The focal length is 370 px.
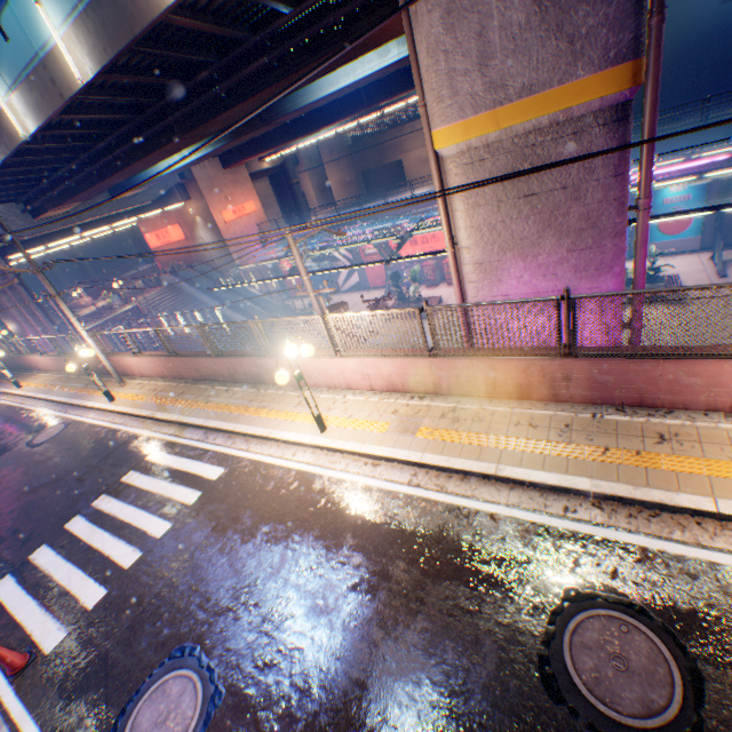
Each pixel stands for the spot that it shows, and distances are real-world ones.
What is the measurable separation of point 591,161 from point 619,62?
128 centimetres

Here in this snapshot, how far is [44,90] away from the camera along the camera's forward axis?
12.0 meters

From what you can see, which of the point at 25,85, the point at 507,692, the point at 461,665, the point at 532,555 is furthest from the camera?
the point at 25,85

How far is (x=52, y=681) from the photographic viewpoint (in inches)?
221

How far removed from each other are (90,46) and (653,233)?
29.1m

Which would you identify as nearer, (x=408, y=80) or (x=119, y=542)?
(x=119, y=542)

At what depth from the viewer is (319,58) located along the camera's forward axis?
35.7ft

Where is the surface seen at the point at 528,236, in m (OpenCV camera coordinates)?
(3.20, -2.55, 7.20)

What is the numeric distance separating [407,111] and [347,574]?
52.7 metres

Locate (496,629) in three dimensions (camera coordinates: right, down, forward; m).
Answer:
(1.61, 3.24, 4.50)

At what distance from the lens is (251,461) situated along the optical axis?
880cm

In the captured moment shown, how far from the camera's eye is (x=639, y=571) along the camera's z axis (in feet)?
15.0

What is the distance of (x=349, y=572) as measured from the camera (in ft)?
18.7

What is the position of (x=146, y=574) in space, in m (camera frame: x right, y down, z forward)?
(-4.09, 3.89, 6.83)

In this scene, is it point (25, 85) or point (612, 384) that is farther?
point (25, 85)

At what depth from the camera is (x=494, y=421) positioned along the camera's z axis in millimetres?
7219

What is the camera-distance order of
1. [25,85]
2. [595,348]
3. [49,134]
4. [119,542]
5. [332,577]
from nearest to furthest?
1. [332,577]
2. [595,348]
3. [119,542]
4. [25,85]
5. [49,134]

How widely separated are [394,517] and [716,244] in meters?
26.0

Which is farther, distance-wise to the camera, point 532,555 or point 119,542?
point 119,542

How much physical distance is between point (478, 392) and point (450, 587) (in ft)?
12.9

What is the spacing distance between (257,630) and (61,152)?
22.2 metres

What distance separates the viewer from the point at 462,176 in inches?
281

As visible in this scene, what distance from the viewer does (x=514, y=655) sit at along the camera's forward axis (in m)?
4.23
